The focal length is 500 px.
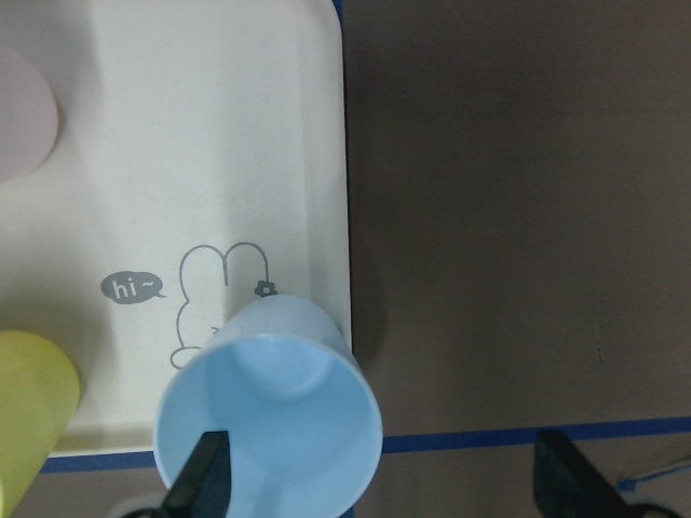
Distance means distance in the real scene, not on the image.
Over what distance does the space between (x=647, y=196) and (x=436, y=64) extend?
12.5cm

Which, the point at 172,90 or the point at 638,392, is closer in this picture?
the point at 172,90

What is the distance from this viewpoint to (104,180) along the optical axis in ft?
0.746

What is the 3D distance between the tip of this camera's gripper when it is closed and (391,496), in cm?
13.7

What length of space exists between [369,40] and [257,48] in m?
0.050

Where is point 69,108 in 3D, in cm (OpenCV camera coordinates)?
(-12.2, -6.7, 22.0)

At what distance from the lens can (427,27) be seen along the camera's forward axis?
0.225m

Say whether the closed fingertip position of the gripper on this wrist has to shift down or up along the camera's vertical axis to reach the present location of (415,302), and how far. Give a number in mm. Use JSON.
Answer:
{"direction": "up", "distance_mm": 36}

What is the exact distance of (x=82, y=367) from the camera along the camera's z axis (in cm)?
24.4

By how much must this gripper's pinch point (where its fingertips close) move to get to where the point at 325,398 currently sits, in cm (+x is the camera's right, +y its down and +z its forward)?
(-2.3, 0.8, 7.7)

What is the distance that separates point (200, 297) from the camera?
0.242m

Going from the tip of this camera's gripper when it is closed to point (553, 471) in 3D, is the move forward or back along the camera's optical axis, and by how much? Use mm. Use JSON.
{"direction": "back", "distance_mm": 27}

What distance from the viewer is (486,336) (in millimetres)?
259

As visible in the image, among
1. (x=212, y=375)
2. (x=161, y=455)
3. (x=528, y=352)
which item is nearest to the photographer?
(x=161, y=455)

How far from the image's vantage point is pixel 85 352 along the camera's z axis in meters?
0.243

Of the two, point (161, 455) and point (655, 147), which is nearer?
point (161, 455)

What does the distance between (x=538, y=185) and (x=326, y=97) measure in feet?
0.362

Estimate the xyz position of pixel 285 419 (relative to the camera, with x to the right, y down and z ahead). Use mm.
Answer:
(-29, 74, 235)

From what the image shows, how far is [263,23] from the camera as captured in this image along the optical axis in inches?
8.54

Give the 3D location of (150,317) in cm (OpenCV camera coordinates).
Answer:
(-9.6, 2.7, 24.2)

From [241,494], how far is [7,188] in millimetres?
170

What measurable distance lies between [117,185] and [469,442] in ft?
0.724

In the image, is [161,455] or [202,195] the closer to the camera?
[161,455]

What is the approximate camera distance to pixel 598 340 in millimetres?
264

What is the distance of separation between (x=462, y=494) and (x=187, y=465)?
20.3cm

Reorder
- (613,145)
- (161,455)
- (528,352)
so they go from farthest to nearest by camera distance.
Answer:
1. (528,352)
2. (613,145)
3. (161,455)

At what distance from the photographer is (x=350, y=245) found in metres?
0.244
